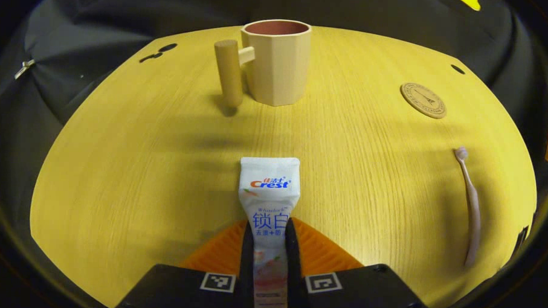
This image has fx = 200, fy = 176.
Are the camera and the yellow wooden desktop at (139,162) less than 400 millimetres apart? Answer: Yep
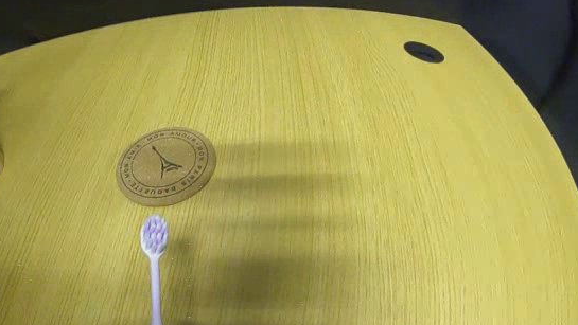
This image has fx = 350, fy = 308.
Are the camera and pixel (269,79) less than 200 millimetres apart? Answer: Nope
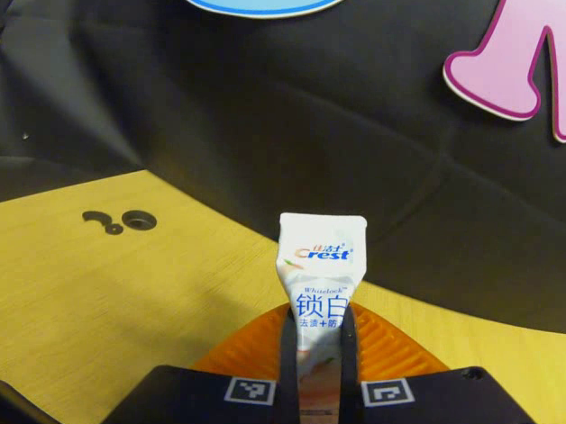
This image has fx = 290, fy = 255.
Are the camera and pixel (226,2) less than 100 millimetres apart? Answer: Nope
